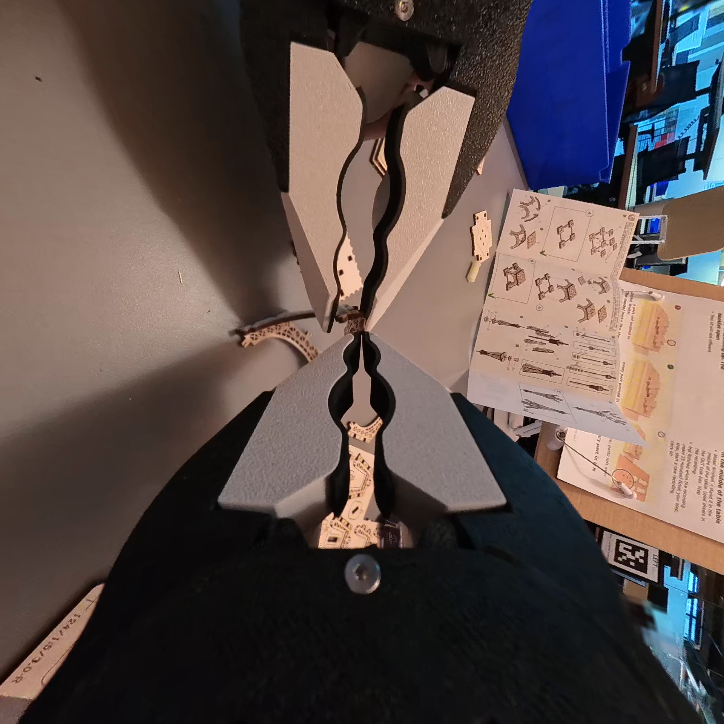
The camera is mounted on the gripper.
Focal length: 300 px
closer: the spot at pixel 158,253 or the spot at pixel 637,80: The spot at pixel 158,253
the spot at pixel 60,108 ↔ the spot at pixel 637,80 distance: 380.9 centimeters
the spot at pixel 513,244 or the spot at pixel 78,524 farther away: The spot at pixel 513,244
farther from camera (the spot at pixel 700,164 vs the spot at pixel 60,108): The spot at pixel 700,164
